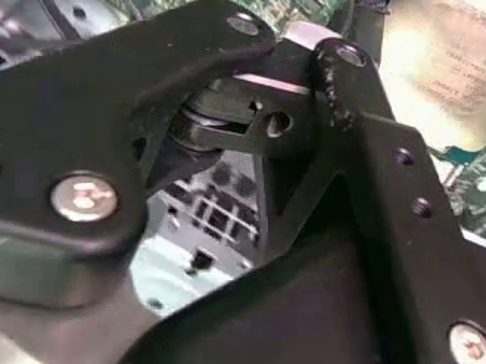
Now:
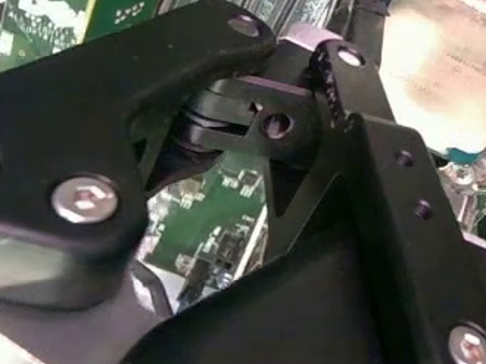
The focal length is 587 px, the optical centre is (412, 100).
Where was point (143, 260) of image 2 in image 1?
hidden
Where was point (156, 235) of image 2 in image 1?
hidden
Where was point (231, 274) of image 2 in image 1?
hidden
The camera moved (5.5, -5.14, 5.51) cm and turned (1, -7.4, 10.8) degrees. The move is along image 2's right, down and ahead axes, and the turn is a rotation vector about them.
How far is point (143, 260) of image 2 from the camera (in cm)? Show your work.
In image 1: hidden, so can't triangulate
Depth ≈ 22.2 cm
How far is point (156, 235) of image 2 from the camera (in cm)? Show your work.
In image 1: hidden, so can't triangulate
Depth ≈ 21.5 cm
